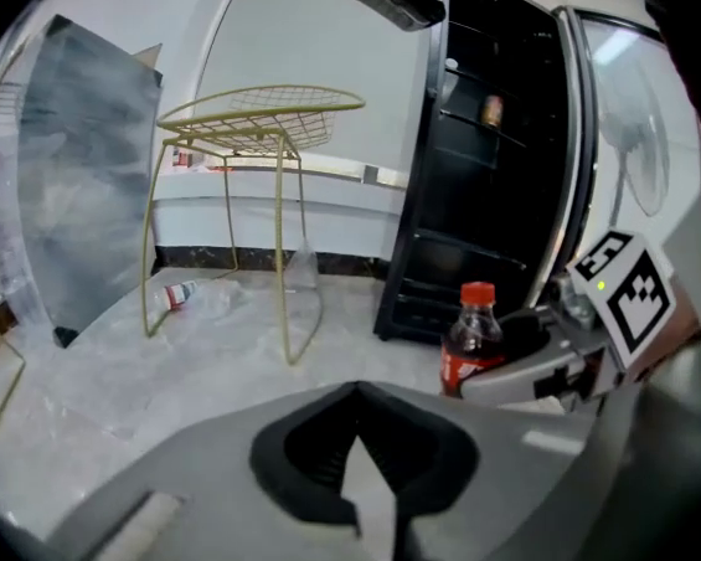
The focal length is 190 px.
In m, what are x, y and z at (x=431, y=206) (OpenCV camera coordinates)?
(0.254, -0.236, 0.550)

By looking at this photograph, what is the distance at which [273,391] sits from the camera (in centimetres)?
28.1

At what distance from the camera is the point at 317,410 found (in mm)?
69

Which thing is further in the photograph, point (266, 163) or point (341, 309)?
point (266, 163)

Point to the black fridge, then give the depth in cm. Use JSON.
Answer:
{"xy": [478, 161], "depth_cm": 47.5}

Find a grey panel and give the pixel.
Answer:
[81,185]

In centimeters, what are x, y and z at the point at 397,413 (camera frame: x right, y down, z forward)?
(1.9, 5.4, 6.5)

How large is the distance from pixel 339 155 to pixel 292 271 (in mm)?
578

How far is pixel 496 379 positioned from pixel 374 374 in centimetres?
27.7

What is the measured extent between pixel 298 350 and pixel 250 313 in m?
0.195

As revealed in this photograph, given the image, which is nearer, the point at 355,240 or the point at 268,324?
the point at 268,324

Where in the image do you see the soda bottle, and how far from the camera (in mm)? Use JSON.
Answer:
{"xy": [473, 343], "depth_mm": 133}

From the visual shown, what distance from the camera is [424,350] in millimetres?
432

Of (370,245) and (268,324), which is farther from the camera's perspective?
(370,245)

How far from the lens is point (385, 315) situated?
1.359 feet

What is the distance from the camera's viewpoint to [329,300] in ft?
1.955

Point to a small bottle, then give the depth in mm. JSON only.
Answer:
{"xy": [180, 296], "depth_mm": 399}

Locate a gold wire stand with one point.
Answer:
[261,112]

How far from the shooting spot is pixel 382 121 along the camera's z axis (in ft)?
2.395

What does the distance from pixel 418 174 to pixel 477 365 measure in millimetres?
315

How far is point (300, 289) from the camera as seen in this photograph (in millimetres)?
622

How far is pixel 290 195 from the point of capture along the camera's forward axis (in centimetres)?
63.1
